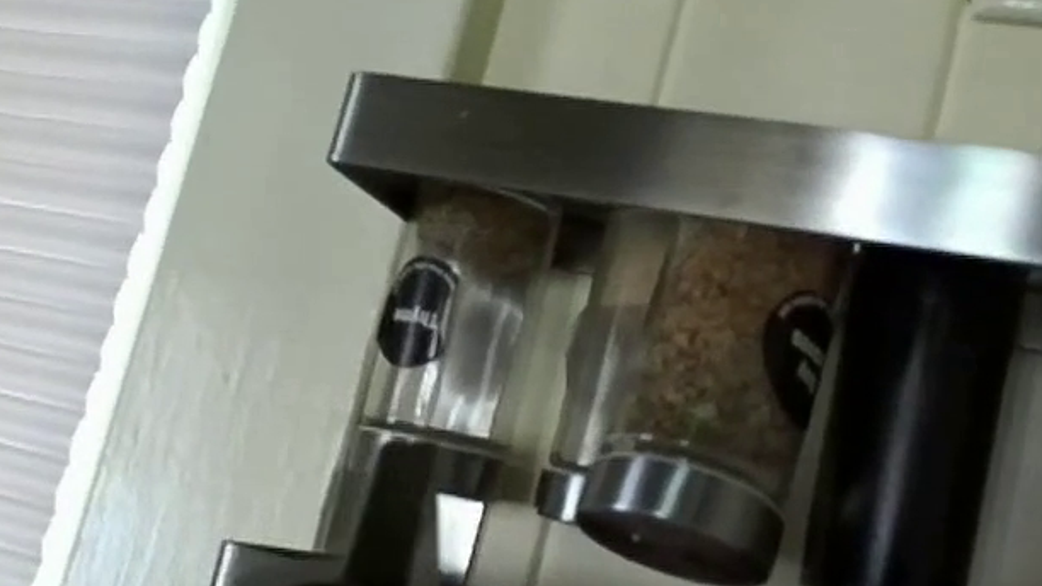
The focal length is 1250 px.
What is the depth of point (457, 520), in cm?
37.8
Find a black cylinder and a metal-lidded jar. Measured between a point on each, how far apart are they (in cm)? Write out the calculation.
Black cylinder: at (916, 430), depth ~ 28.8 cm
Metal-lidded jar: at (726, 361), depth ~ 27.6 cm
Offset in the image plane ~ 4.8 cm
Depth offset = 28.8 - 27.6 = 1.2 cm
Distance = sqrt(offset in the image plane**2 + depth offset**2) = sqrt(4.8**2 + 1.2**2) = 4.9 cm
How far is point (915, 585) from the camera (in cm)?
28.4
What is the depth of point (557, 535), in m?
0.37
